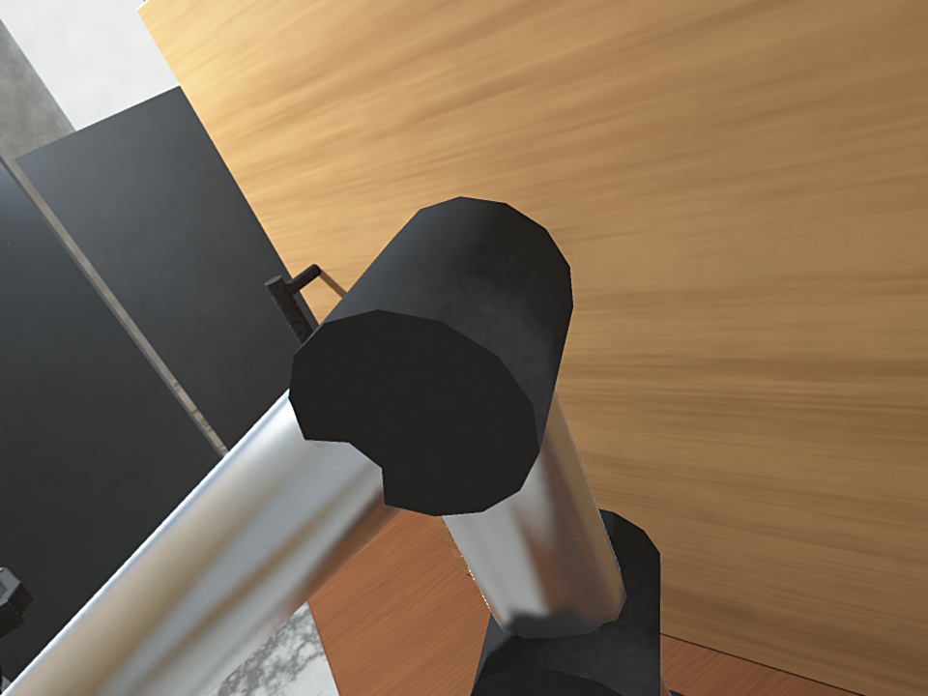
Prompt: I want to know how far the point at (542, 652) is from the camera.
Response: approximately 22.9 centimeters

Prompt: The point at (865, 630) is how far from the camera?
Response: approximately 31.2 centimeters

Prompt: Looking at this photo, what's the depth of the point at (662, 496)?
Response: approximately 33.5 centimeters

